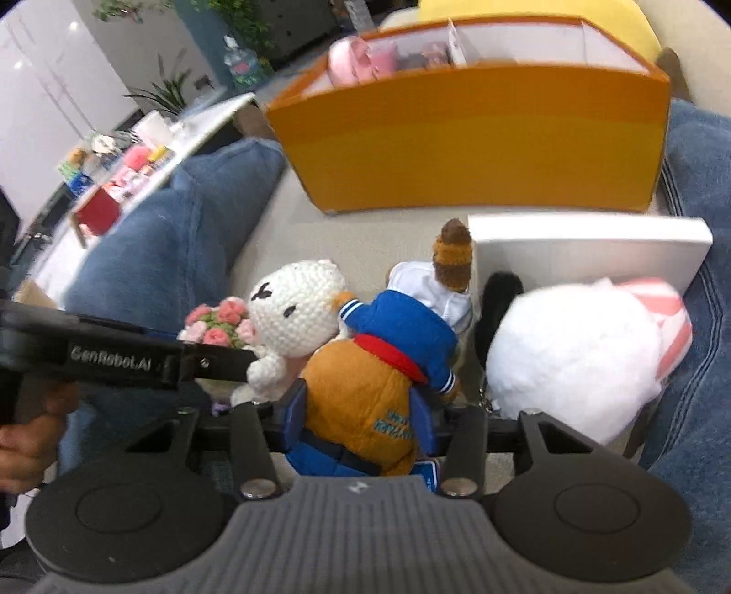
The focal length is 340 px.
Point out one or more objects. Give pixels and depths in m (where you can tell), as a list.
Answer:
- cluttered table (114, 168)
- orange box (475, 151): 0.214 m
- white flat box (584, 249): 0.148 m
- yellow cushion (525, 9)

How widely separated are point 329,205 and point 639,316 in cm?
26.0

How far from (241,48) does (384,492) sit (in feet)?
9.943

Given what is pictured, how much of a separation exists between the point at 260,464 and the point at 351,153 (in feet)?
0.755

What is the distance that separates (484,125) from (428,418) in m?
0.189

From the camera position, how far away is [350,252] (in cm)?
28.4

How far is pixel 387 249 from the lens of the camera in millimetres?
271

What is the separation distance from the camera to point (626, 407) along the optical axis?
109 mm

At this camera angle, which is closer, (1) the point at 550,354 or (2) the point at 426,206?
(1) the point at 550,354

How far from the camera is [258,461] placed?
6.6 cm

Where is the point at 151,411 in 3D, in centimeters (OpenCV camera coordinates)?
(-13.9, 6.9, 19.2)

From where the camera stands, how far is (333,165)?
257 millimetres

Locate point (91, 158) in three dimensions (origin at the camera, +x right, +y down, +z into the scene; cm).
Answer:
(-165.8, -92.1, 148.2)

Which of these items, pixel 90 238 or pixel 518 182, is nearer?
pixel 518 182

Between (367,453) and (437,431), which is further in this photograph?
(367,453)

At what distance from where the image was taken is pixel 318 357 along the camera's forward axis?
0.138 m

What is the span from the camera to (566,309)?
0.423 feet

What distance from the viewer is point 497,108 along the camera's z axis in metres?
0.178
